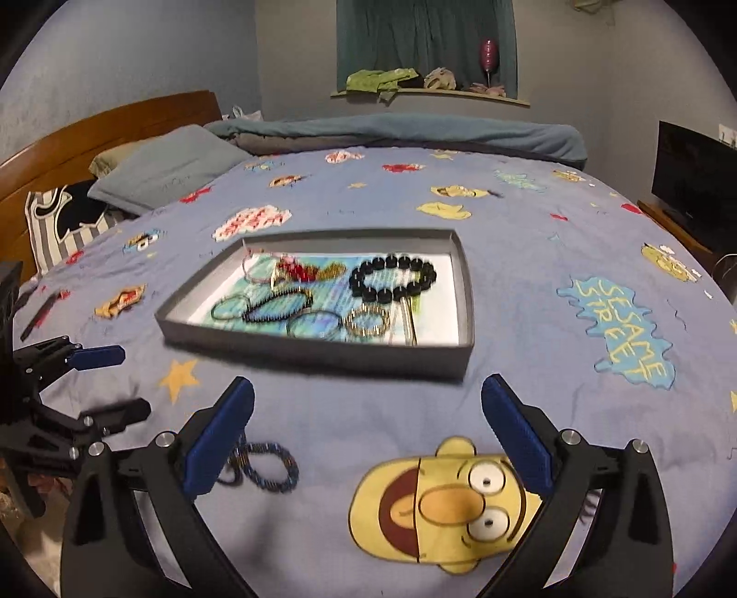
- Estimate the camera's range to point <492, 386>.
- Estimated at 0.10m.
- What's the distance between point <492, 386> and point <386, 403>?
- Around 0.10m.
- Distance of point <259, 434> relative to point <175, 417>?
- The distance is about 0.09m.
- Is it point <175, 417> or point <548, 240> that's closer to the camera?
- Point <175, 417> is the nearer one.
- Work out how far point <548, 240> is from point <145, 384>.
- The distance is about 0.54m.
